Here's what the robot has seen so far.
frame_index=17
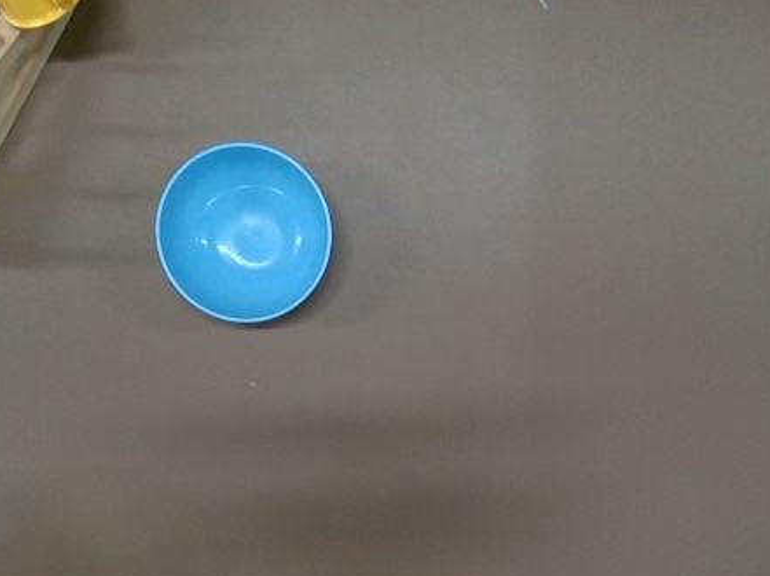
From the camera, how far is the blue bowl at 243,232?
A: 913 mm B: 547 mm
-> B
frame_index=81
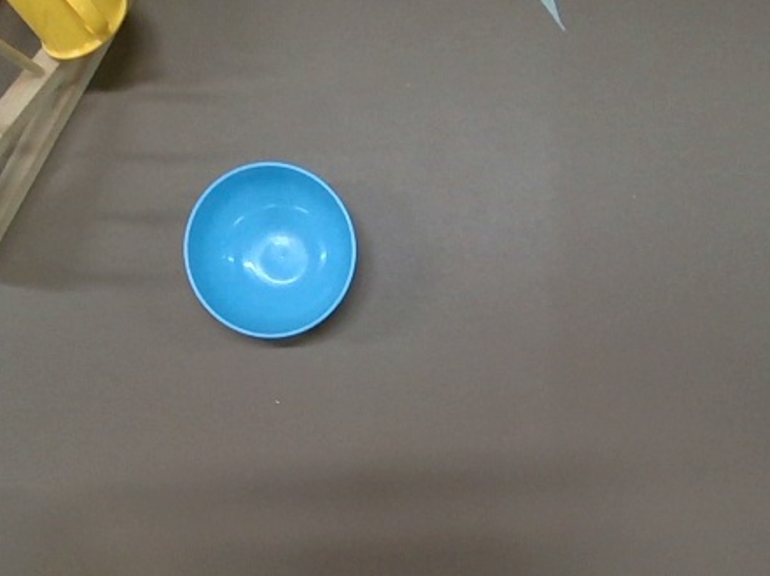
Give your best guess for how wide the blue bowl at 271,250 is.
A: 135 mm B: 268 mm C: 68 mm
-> A
